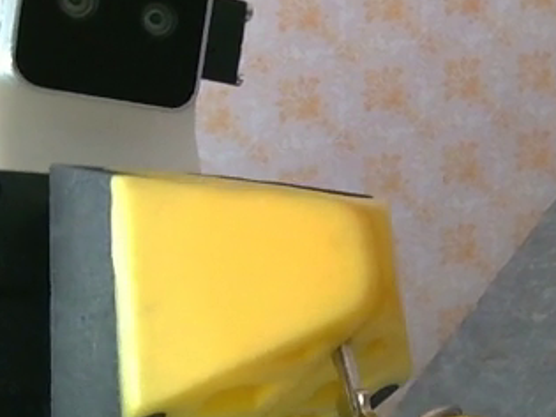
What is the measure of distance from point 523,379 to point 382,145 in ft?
0.972

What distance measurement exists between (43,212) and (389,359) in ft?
0.268

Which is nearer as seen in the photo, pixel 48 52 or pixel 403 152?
pixel 48 52

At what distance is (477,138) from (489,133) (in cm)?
1.7

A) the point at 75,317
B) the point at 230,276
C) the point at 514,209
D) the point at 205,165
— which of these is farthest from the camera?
the point at 514,209

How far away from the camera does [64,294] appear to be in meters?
0.122

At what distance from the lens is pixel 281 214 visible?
0.093m

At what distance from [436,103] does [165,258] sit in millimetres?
700

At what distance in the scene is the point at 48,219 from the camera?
0.149 m

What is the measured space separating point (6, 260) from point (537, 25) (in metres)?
0.749

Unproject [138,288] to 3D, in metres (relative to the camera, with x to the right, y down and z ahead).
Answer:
(-0.018, 0.011, 0.097)

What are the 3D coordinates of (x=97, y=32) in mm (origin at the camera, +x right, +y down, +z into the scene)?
(-40, -40, 162)

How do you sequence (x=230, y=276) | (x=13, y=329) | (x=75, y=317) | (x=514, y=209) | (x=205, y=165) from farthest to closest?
(x=514, y=209) > (x=205, y=165) > (x=13, y=329) > (x=75, y=317) > (x=230, y=276)

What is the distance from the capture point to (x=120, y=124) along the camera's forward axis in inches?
6.63

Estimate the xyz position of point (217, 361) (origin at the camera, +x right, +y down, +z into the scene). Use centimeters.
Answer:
(-0.7, 1.9, 9.1)

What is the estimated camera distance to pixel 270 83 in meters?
0.729

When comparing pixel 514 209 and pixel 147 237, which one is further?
pixel 514 209

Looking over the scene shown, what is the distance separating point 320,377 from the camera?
98 millimetres

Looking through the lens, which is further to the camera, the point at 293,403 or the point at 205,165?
the point at 205,165

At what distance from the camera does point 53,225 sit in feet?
0.425

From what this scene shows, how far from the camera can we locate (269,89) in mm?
729

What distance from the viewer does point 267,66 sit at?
0.726m
